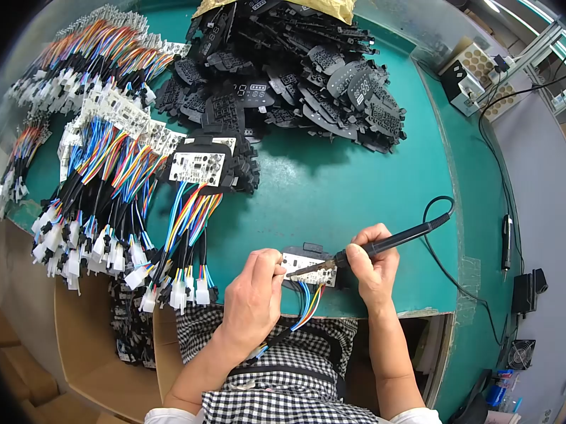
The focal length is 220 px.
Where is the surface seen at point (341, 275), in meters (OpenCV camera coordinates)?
(0.084, 0.091, 0.297)

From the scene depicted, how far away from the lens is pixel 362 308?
29.2 centimetres

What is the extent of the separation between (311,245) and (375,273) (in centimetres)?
11.0

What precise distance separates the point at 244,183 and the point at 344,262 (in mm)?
150

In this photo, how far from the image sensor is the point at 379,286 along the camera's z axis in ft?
0.745

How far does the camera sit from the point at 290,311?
0.282m

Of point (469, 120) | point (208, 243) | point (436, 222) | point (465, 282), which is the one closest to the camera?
point (436, 222)

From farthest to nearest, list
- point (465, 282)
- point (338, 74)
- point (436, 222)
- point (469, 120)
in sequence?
point (469, 120), point (465, 282), point (338, 74), point (436, 222)

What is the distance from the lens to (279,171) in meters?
0.337

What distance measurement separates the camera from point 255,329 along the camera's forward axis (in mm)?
210

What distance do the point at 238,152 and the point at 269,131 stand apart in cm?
14.5

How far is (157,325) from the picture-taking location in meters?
0.431

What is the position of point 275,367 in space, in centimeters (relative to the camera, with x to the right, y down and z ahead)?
(-1.8, 27.1, 30.9)

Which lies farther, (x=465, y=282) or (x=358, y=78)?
(x=465, y=282)

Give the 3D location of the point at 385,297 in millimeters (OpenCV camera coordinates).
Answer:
(129, 108, 238)

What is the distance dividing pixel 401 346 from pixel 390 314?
0.258 ft

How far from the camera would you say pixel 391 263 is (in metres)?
0.226

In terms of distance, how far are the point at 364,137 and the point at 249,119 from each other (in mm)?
220

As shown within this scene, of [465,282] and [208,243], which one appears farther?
[465,282]

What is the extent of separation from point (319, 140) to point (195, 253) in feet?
0.904

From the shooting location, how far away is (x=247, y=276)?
22.1 centimetres

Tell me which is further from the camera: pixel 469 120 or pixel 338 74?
pixel 469 120

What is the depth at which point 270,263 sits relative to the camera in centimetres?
21.6
